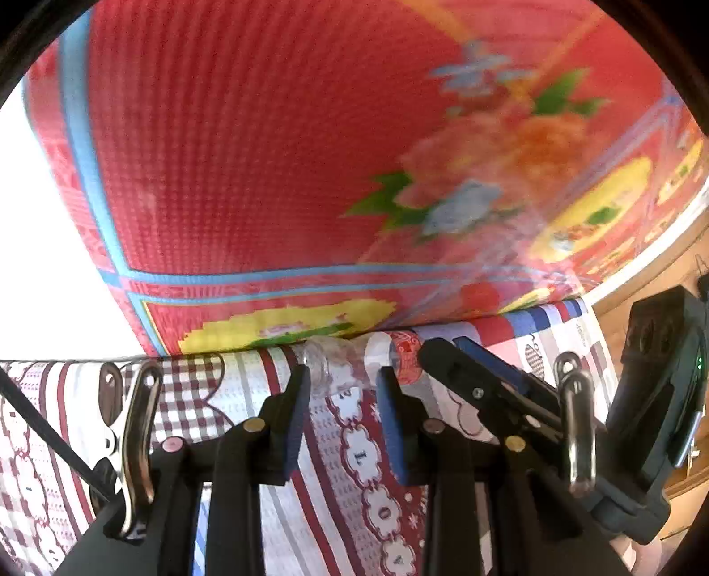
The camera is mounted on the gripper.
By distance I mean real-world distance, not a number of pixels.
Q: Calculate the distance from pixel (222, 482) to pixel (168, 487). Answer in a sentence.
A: Pixel (222, 482) and pixel (168, 487) are 19 millimeters apart.
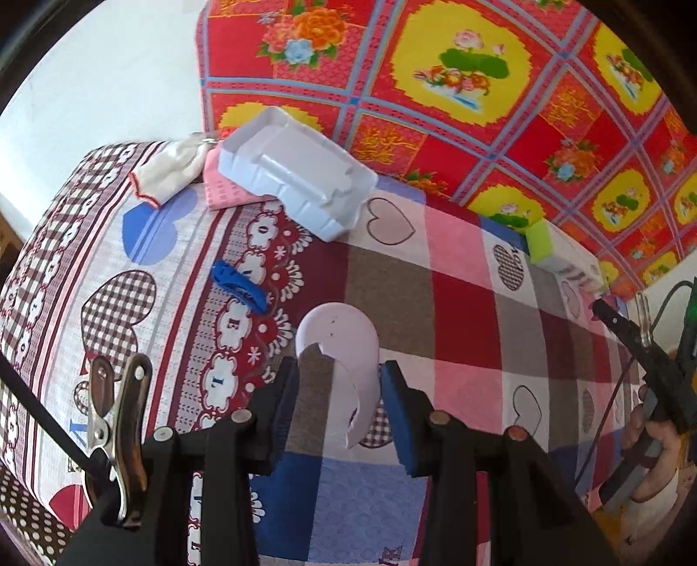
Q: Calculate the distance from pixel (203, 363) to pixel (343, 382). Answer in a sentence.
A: Pixel (203, 363) and pixel (343, 382) are 90 millimeters apart.
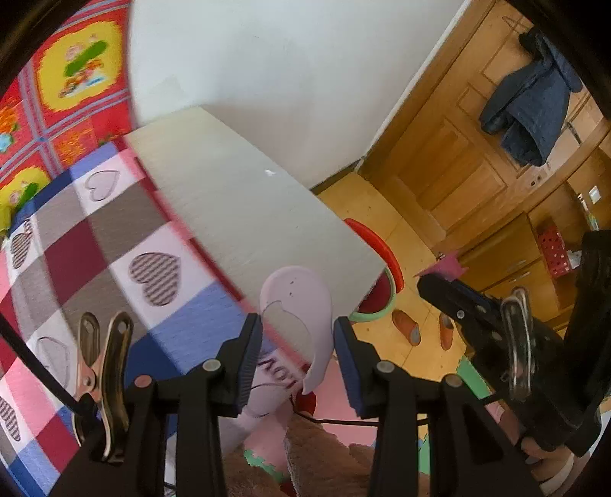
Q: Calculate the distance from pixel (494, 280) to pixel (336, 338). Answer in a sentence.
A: Pixel (494, 280) and pixel (336, 338) are 1480 millimeters apart.
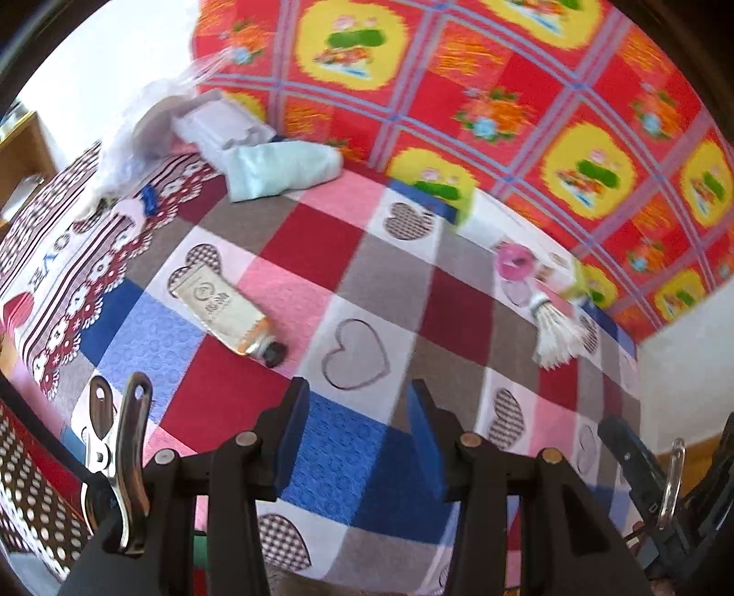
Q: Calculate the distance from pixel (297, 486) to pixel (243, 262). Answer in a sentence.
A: Pixel (297, 486) and pixel (243, 262) are 178 millimeters apart.
